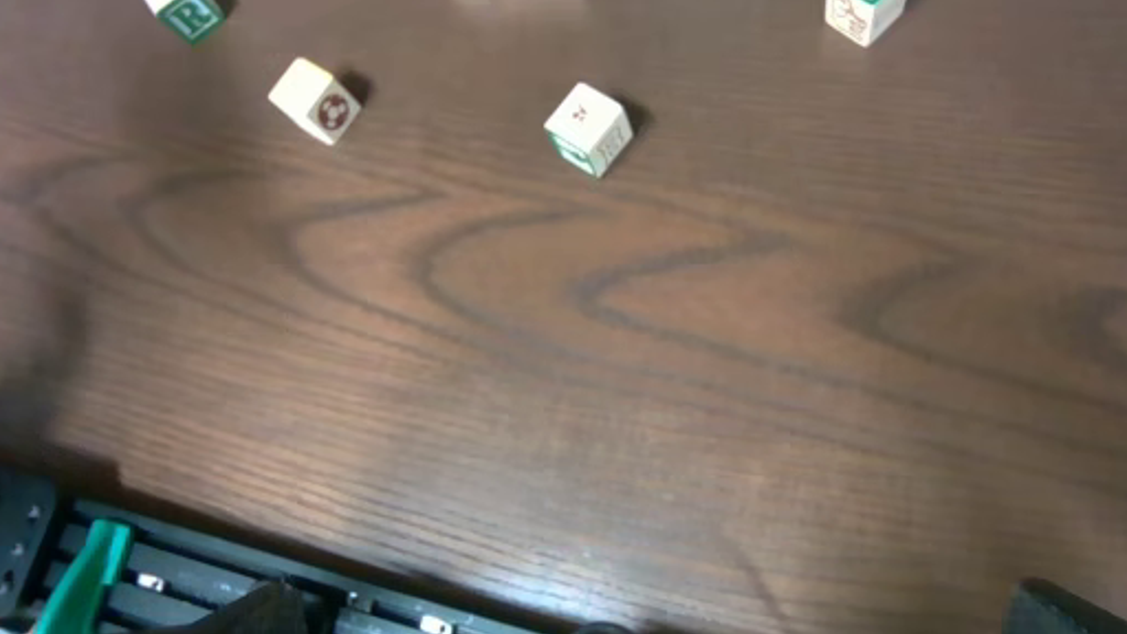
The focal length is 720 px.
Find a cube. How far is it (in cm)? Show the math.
Position in the image: (588, 124)
Edge pixels: (559, 105), (620, 152)
Size in pixels = sqrt((620 - 559)^2 + (152 - 105)^2) = 77 px
Physical size: about 3.9 cm
Depth = focal length * physical size / size in pixels = 720 * 3.9 / 77 = 36.5 cm
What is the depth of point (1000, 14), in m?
0.363
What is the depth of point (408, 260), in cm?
39.6
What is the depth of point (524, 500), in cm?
35.0
